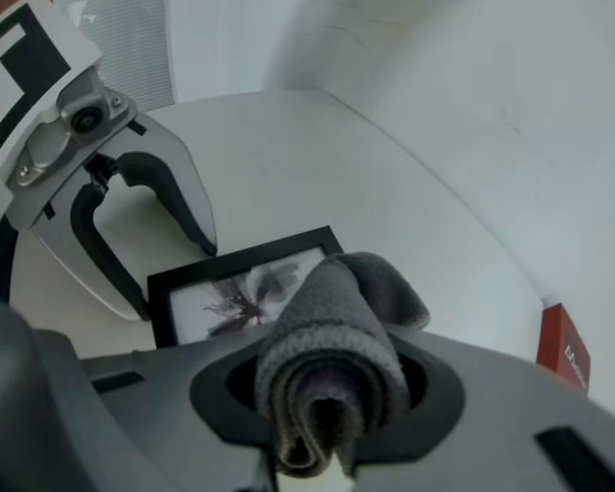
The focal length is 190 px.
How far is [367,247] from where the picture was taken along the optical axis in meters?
0.187

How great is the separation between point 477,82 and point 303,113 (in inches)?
11.49

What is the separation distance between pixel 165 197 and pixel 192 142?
0.133 metres

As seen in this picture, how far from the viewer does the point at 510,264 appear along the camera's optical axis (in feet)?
0.689

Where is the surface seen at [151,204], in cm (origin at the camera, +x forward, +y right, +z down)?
(17.0, -16.0, -3.8)

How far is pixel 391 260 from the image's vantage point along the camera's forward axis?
0.183 metres

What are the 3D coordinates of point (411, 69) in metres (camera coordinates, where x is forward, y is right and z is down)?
(0.218, 0.169, -0.294)

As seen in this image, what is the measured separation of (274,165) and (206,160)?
84 millimetres

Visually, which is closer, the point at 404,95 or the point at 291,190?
the point at 291,190

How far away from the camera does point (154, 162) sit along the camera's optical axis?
11.0cm

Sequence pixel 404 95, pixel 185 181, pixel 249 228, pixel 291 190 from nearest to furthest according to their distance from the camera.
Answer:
pixel 185 181 → pixel 249 228 → pixel 291 190 → pixel 404 95

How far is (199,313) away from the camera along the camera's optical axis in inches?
5.10

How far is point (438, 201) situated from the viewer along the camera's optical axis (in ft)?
0.802

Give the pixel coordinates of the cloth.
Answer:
(336, 341)

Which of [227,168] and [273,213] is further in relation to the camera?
[227,168]

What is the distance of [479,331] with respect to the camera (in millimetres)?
156

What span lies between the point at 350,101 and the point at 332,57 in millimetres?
122

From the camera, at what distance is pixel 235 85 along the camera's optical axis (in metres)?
0.752
